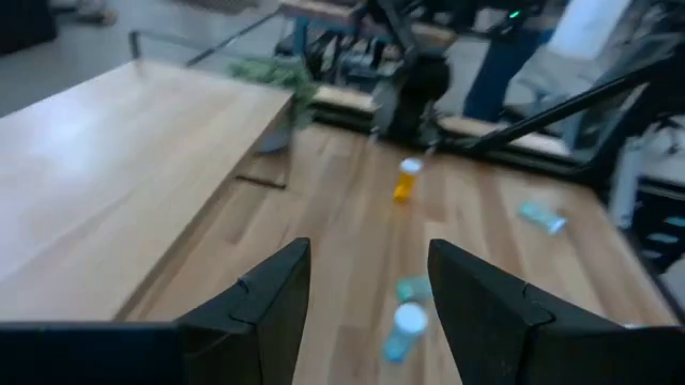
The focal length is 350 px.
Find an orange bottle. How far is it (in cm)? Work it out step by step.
Location: (412, 165)
Endpoints: (397, 200), (414, 158)
Apparent size = √((414 - 397)² + (200 - 158)²) = 45 px
True size ≈ 6.7 cm
Distance = focal length × true size / apparent size = 350 × 6.7 / 45 = 52.1 cm
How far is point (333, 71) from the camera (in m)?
2.734
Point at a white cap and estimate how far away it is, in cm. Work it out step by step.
Location: (410, 314)
Endpoints: (394, 318), (427, 318)
Apparent size = 427 - 394 = 33 px
True size ≈ 2.9 cm
Distance = focal length × true size / apparent size = 350 × 2.9 / 33 = 30.8 cm
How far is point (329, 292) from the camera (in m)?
0.376
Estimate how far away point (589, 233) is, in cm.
53.2
